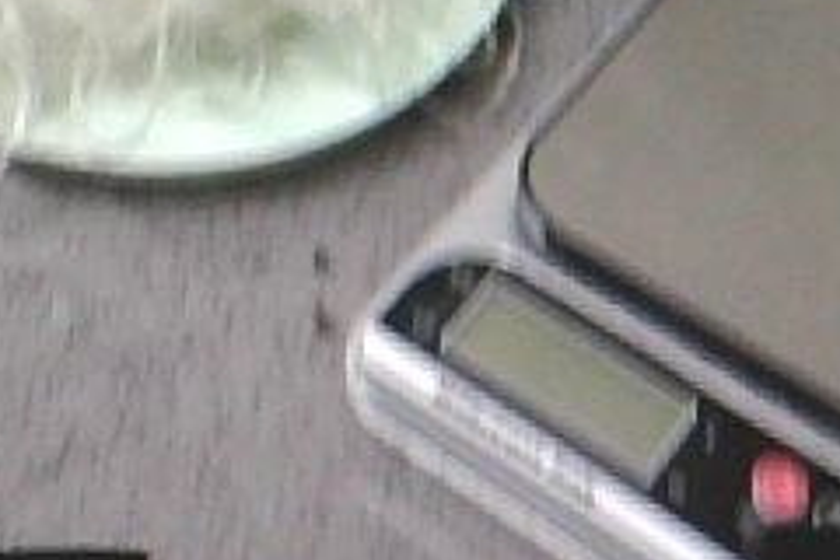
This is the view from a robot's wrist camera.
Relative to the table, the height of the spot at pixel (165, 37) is 0.02 m.
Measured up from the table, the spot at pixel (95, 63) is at 0.02 m.
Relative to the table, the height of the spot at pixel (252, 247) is 0.00 m.
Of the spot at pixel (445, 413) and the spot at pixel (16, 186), the spot at pixel (16, 186) is lower.
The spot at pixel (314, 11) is 0.03 m above the table.
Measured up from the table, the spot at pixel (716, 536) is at 0.02 m.
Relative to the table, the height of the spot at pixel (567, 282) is 0.02 m.
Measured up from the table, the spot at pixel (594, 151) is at 0.04 m.
